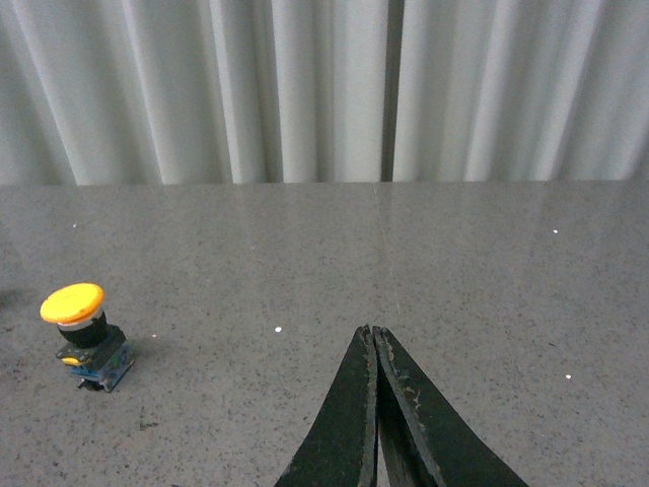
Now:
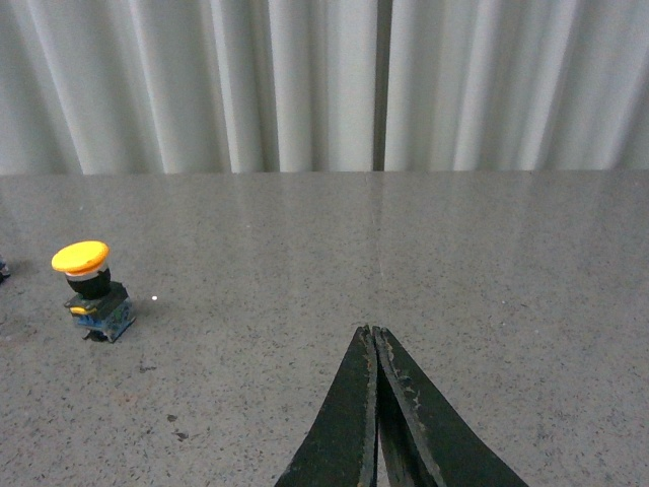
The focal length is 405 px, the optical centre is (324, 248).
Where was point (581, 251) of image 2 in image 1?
[607, 277]
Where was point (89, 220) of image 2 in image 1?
[83, 240]
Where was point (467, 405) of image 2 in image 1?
hidden
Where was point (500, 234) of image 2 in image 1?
[519, 257]
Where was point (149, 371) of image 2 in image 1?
[150, 429]
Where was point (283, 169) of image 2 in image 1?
[287, 180]
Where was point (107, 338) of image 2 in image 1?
[104, 387]
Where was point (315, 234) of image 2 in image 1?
[324, 257]
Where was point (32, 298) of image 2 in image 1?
[22, 336]
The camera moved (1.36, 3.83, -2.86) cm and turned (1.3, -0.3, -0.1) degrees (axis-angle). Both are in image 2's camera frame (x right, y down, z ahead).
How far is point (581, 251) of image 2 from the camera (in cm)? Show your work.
In image 1: (607, 277)
Lens distortion: small
Without the rotation = (607, 277) rotated by (-1.3, 0.3, 0.1) degrees = (611, 287)
Parallax in y = 287 - 251 = 36 px
Pixels from centre = 287 - 248 = 39 px
Depth = (focal length · move down - pixels from centre · move ahead) / parallax = (405 · 3.83 - 39 · (-2.86)) / 36 = (1551.15 - (-111.54)) / 36 = 1662.69 / 36 = 46.2 cm
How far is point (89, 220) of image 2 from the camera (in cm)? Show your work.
In image 1: (83, 240)
Lens distortion: small
Without the rotation = (83, 240) rotated by (-1.3, 0.3, 0.1) degrees = (86, 249)
Parallax in y = 249 - 220 = 29 px
Pixels from centre = 249 - 248 = 1 px
Depth = (focal length · move down - pixels from centre · move ahead) / parallax = (405 · 3.83 - 1 · (-2.86)) / 29 = (1551.15 - (-2.86)) / 29 = 1554.01 / 29 = 53.6 cm
